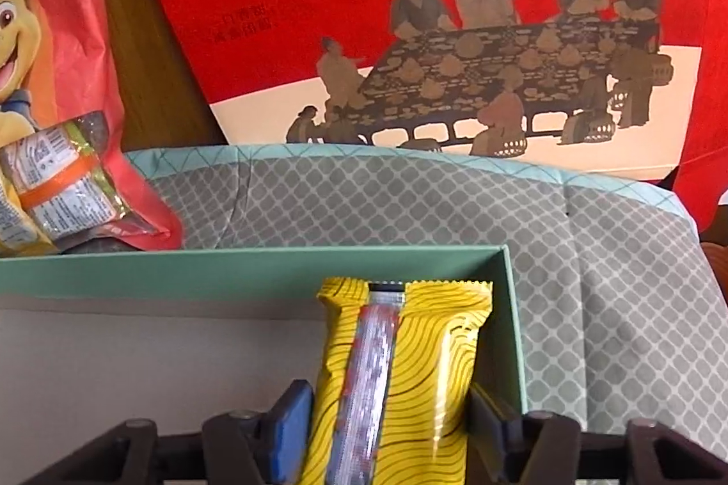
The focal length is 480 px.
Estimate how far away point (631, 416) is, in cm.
20.5
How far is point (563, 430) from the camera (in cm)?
8.7
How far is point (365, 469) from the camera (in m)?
0.12
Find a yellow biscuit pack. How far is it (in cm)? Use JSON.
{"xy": [387, 440], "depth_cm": 12.3}
